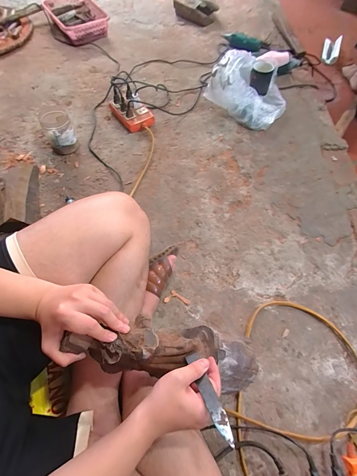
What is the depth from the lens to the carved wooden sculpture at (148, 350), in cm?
40.3
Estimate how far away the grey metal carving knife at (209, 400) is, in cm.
34.6
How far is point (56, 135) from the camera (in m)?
0.78
